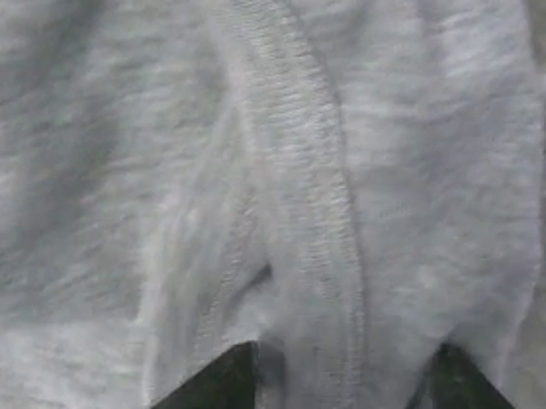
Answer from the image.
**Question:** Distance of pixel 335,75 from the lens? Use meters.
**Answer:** roughly 0.113 m

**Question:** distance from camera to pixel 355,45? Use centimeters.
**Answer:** roughly 11.1 cm

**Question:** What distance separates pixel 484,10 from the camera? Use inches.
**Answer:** roughly 4.3 in

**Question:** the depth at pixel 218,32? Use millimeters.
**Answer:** roughly 113 mm

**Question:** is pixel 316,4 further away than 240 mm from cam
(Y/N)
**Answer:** N

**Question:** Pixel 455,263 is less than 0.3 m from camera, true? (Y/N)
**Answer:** Y

